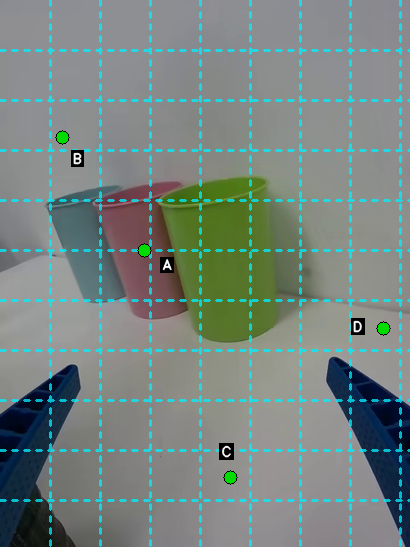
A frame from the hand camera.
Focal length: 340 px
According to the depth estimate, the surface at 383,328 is 490 millimetres from the camera.
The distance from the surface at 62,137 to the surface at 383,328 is 815 millimetres.
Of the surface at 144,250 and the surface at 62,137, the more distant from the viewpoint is the surface at 62,137.
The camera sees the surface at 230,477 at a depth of 329 millimetres.
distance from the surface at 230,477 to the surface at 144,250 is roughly 370 millimetres
